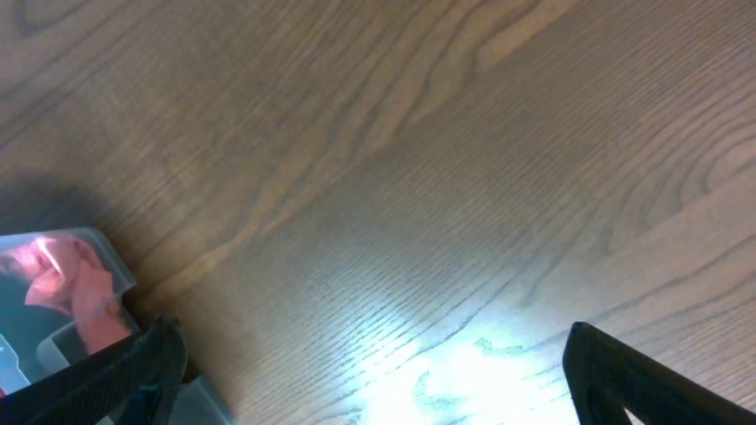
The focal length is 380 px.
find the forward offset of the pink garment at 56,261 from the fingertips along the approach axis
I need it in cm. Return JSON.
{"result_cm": 17.0}

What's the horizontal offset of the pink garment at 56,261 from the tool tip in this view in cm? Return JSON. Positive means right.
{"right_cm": -24.0}

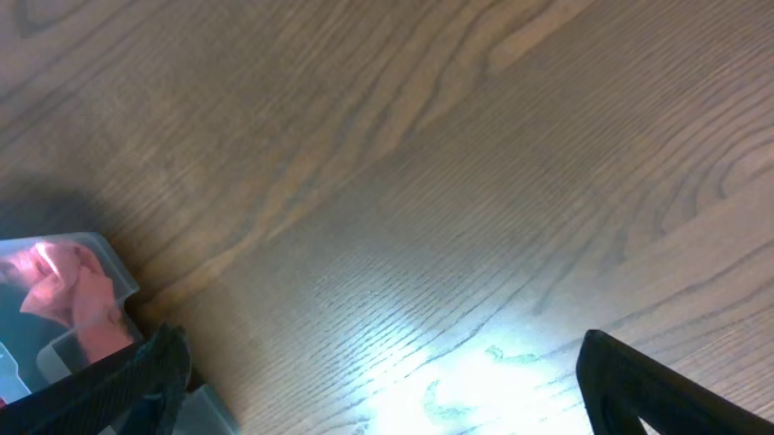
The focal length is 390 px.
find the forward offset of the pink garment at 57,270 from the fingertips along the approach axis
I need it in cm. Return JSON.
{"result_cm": 16.8}

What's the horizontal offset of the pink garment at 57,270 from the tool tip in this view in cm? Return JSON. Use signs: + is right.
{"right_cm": -23.9}

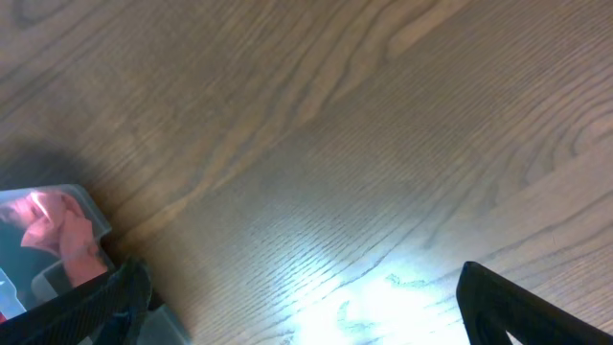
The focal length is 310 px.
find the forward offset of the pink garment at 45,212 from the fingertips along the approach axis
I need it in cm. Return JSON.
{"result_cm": 17.0}

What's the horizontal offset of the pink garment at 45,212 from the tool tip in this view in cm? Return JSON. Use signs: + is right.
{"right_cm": -24.0}

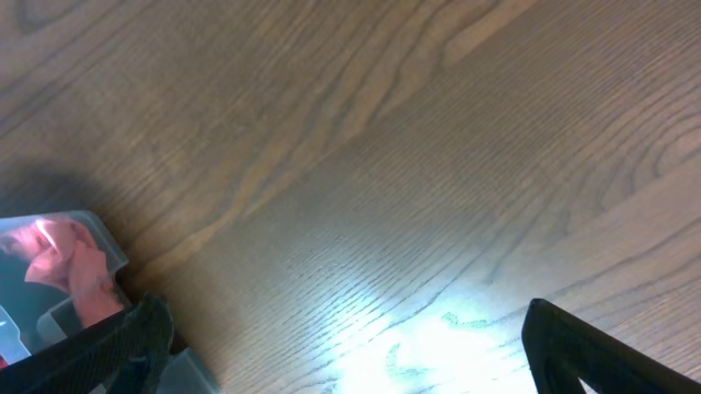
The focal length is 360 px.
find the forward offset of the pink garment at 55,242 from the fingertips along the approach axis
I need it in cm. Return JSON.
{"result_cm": 17.1}

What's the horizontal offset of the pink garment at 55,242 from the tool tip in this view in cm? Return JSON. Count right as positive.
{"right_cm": -23.9}

